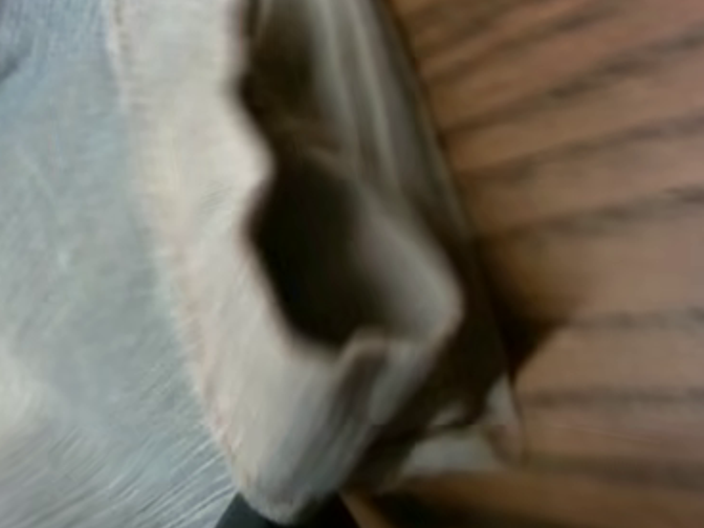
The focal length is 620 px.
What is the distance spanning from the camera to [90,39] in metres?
0.137

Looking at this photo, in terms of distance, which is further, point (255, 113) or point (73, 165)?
point (73, 165)

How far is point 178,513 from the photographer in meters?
0.121

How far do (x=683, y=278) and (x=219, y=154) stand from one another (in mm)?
70

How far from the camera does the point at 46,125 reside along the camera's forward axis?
0.498 feet

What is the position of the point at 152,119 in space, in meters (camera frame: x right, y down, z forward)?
(-0.039, -0.028, 0.118)

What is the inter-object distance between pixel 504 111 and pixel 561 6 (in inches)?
0.55

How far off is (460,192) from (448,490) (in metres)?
0.044

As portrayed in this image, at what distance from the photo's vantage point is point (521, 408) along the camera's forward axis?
8.5 cm

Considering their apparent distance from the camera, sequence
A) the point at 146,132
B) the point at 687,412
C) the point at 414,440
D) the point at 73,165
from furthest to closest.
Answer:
the point at 73,165 → the point at 146,132 → the point at 414,440 → the point at 687,412

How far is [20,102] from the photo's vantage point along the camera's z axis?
16.1 centimetres

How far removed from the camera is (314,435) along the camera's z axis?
0.286ft

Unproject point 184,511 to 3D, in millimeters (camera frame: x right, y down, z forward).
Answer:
(-34, 50, 120)

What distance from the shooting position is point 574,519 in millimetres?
80

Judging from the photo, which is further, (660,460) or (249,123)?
(249,123)

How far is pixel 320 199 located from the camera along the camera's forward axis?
0.315ft

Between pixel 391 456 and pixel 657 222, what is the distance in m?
0.048

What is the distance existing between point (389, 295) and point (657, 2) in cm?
4.7

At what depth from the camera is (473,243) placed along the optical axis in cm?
8.9

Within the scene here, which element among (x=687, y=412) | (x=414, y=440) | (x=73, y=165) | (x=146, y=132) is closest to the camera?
(x=687, y=412)

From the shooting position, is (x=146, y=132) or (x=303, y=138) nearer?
(x=303, y=138)

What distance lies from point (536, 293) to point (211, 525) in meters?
0.076

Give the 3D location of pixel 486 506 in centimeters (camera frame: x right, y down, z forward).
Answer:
(1.9, 3.4, 8.8)
